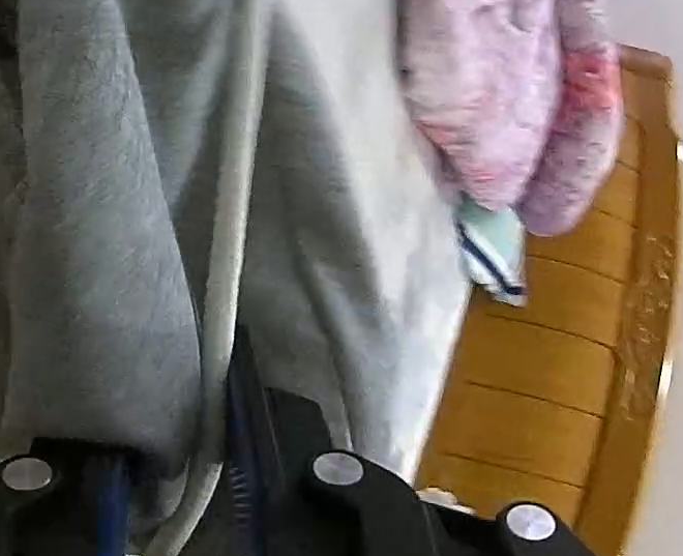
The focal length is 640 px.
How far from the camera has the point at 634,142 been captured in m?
1.70

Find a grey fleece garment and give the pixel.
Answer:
(118, 105)

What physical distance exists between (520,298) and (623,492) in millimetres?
557

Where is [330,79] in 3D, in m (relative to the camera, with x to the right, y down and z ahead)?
(-0.005, -0.151, 0.476)

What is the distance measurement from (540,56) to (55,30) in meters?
0.87

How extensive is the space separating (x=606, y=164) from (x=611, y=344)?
0.62m

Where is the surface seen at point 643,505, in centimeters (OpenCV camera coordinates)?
(79.6, 58.5, 143.0)

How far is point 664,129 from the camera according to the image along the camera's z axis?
1717 millimetres

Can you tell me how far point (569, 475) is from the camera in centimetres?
140.0

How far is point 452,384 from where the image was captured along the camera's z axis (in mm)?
1492

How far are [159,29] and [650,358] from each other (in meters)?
1.64

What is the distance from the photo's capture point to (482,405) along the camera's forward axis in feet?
4.80

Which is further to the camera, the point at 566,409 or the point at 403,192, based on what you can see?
the point at 566,409

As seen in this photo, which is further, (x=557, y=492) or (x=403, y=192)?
(x=557, y=492)

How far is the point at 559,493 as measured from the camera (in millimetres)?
1387

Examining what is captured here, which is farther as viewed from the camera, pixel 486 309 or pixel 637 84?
pixel 637 84

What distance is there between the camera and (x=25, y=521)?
6.7 centimetres

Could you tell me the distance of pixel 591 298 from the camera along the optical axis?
1.54m

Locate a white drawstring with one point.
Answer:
(233, 188)
